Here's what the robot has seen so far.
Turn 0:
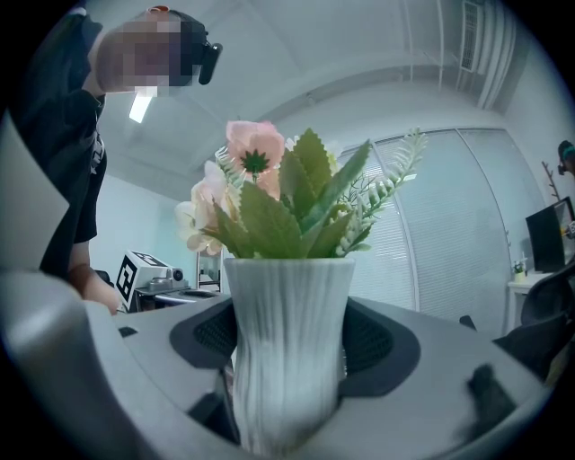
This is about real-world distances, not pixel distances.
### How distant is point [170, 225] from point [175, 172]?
4 ft

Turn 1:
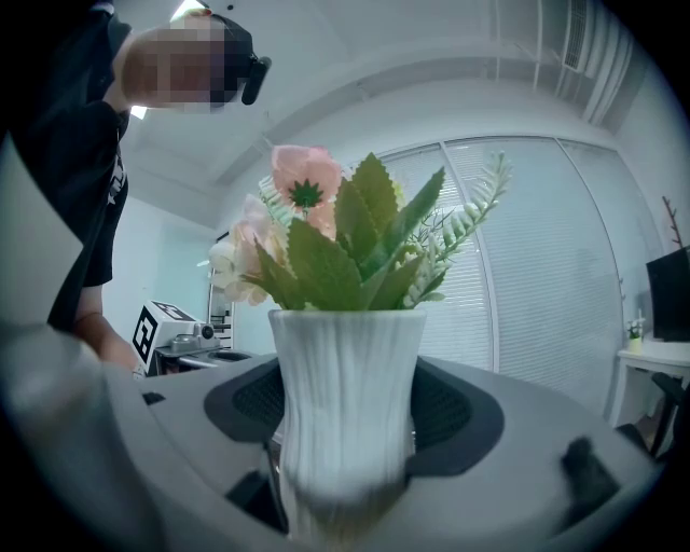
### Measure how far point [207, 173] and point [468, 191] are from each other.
12 ft

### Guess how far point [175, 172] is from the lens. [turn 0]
7 ft

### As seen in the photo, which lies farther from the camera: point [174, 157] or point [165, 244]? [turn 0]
point [174, 157]

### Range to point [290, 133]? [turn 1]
6 ft

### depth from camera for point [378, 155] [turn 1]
4 ft

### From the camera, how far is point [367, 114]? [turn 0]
4 ft

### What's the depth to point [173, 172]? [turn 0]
7 ft

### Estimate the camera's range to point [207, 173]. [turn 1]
6 ft

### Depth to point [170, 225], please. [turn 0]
7 ft

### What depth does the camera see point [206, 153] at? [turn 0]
7 ft

